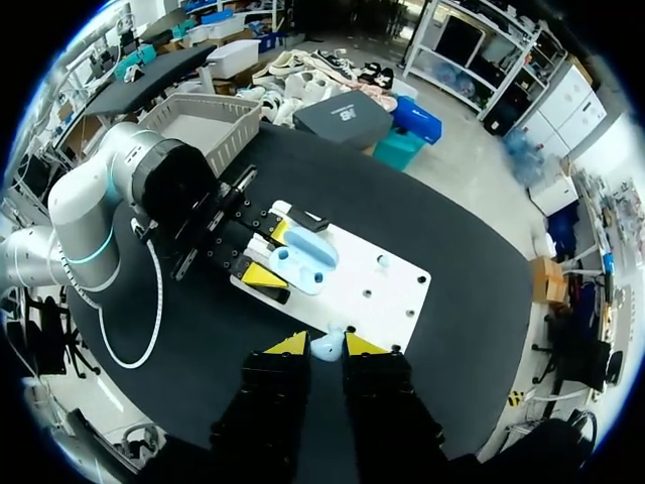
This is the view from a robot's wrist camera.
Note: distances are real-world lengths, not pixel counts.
| range the point at [461, 188] to the point at [179, 275] | 1.85 metres. |
| range the point at [219, 282] to the point at [478, 271] | 0.49 metres. |
| range the point at [421, 312] to the point at [202, 351] | 0.37 metres. |
| the point at [179, 275] z distance from camera | 0.17 metres. |
| the point at [478, 271] depth estimate | 0.36 metres. |
| the point at [344, 303] depth | 0.31 metres. |
| the point at [219, 282] depth (from camera) | 0.31 metres. |
